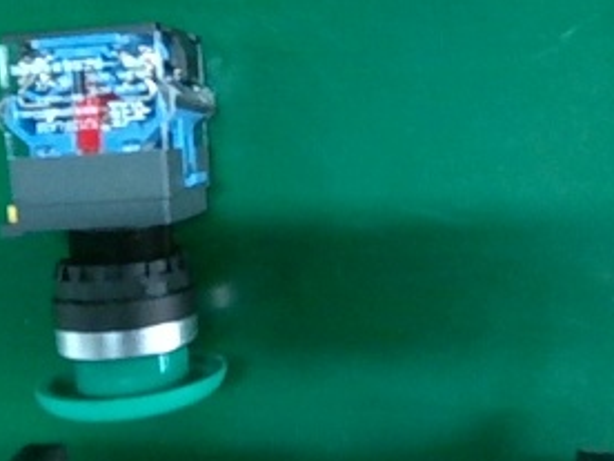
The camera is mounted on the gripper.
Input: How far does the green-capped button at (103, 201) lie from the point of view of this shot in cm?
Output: 17.8
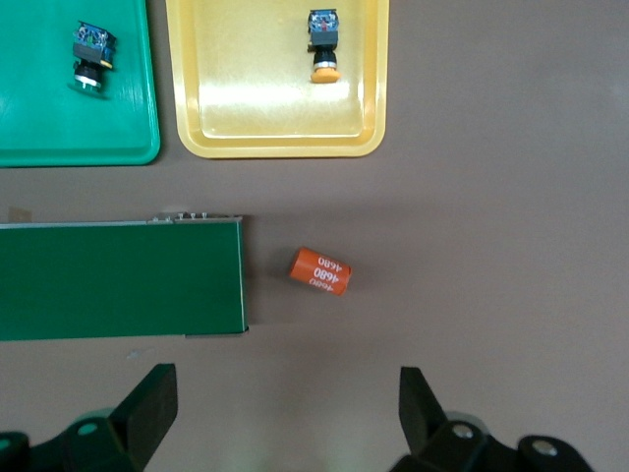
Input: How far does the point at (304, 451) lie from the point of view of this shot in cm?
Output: 64.1
